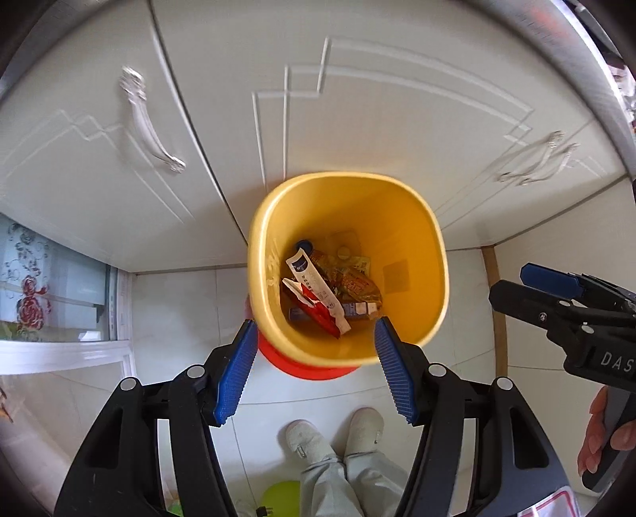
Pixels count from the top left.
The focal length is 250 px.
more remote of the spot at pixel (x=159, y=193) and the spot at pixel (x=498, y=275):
the spot at pixel (x=498, y=275)
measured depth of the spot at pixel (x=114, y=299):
56.3cm
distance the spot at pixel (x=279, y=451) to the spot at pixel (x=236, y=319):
43.8cm
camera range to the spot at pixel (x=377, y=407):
64.2cm
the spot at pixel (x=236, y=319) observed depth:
67.0cm
